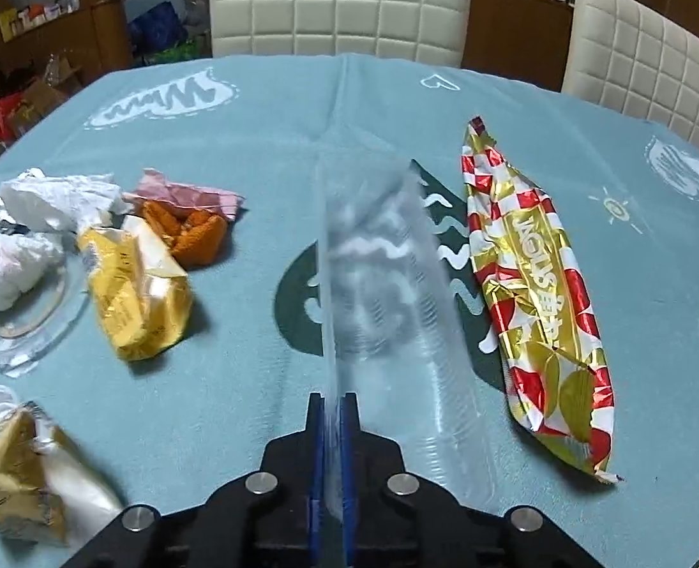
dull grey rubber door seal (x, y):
no dull grey rubber door seal visible
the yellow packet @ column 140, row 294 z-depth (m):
0.15
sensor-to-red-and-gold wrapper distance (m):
0.15
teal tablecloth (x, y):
column 239, row 403
